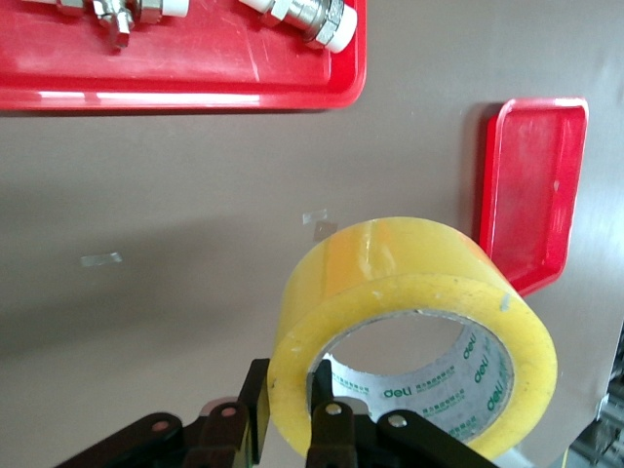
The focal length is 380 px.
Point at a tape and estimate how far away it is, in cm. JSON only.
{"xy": [486, 390], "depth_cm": 15.6}
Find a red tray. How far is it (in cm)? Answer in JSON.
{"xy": [215, 58], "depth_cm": 32.8}
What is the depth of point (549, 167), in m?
0.69
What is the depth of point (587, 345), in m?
1.00
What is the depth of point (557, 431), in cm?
102.3
